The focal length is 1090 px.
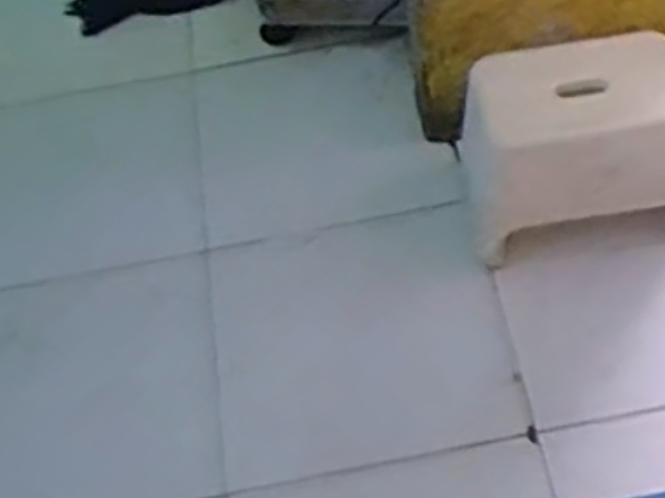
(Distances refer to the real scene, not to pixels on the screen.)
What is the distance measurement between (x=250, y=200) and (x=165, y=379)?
0.331 m

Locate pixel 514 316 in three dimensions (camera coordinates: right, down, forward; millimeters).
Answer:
(253, 94, 1502)

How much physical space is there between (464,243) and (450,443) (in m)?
0.326

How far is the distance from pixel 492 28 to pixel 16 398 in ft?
2.870

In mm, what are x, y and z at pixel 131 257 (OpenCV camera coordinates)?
(-311, 13, 1719)

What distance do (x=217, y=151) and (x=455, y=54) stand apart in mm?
442

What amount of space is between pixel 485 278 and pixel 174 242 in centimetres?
49.7

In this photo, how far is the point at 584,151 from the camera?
144.4 cm

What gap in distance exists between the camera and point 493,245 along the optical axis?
154.7 centimetres

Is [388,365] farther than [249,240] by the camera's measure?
No

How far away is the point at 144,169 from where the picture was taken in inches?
71.59

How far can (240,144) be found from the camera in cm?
183.0

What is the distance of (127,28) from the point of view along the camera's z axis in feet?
6.966

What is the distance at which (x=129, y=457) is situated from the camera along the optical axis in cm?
151.7

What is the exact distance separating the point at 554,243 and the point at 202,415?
1.817 ft

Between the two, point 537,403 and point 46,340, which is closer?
point 537,403

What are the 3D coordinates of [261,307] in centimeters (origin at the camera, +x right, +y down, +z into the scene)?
(-10.4, 8.7, 162.2)

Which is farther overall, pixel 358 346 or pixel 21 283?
pixel 21 283

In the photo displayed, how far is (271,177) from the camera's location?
177.4 cm

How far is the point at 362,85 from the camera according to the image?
1.856m

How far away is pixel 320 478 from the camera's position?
1.433 m
